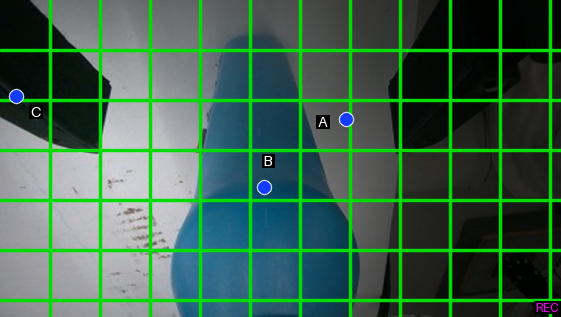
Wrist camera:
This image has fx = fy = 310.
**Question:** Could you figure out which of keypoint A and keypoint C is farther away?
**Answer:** keypoint A

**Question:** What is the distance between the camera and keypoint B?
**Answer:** roughly 7.5 cm

